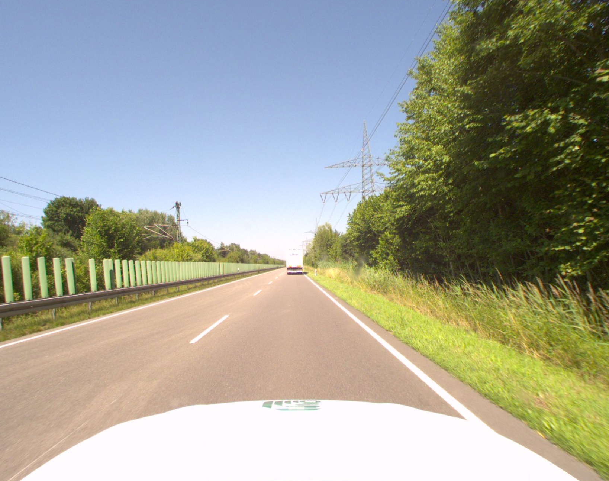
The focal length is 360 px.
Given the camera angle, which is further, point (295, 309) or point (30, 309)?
point (295, 309)

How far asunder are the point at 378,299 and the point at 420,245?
4205 millimetres

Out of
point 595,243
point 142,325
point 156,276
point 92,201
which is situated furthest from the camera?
point 92,201

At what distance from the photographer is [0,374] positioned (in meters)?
4.99

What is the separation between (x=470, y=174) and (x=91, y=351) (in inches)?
428

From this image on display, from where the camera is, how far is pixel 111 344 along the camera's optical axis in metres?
6.99

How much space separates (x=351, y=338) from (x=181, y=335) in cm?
371

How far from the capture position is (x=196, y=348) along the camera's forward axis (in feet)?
21.4

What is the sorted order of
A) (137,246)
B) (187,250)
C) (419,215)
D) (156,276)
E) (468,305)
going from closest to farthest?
(468,305), (419,215), (156,276), (137,246), (187,250)

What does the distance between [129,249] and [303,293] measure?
36.9 ft

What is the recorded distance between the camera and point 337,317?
10.3 meters

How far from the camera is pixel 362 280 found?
72.2 ft

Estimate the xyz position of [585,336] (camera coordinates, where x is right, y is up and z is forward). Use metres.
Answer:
(4.11, -1.41, 5.45)

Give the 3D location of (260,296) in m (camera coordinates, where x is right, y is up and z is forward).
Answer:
(-2.23, -2.75, 17.54)

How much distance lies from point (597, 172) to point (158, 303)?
14968 millimetres

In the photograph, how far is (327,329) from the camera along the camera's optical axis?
27.8 feet

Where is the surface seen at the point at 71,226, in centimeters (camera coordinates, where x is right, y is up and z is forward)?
(-4480, 265, 6702)

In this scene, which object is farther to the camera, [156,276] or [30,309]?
[156,276]

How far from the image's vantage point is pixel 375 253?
27.4 m

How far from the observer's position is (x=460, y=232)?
42.7 feet

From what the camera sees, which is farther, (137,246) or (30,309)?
(137,246)

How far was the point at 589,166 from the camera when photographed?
7696 mm

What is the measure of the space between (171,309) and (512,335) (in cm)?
1057
